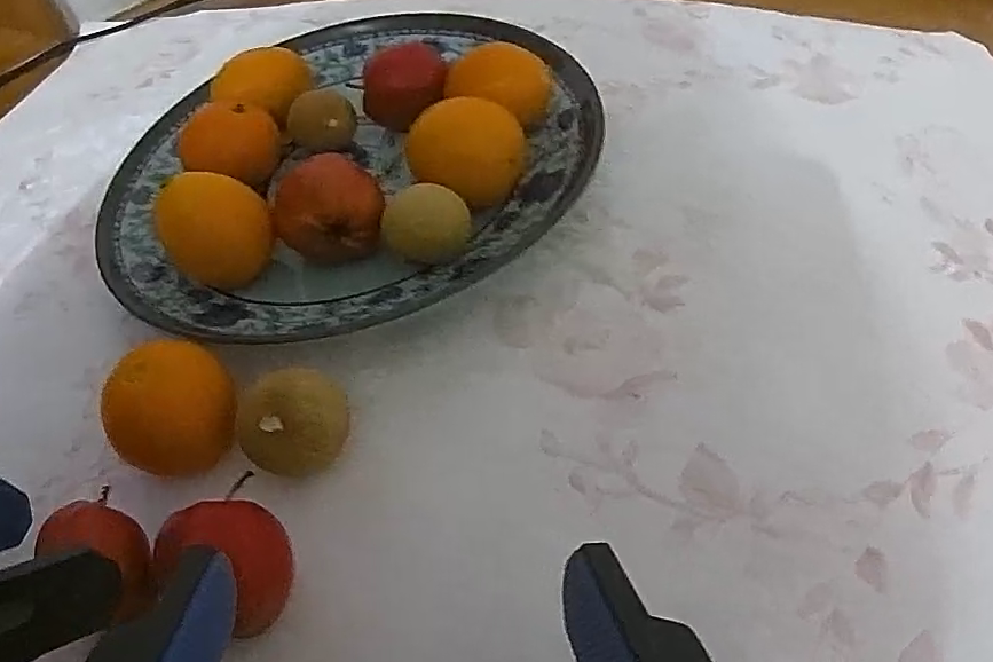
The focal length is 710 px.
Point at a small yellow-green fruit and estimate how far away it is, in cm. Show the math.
Location: (430, 219)
Edges: (384, 215), (471, 232)
Span in pixels = √((471 - 384)² + (232 - 215)²) = 89 px
Actual span ≈ 2.4 cm
Depth = focal length × actual span / span in pixels = 710 × 2.4 / 89 = 19.1 cm
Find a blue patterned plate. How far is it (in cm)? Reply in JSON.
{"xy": [296, 302], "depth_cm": 20.3}
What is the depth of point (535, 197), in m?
0.201
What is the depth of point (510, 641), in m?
0.141
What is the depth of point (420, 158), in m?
0.199
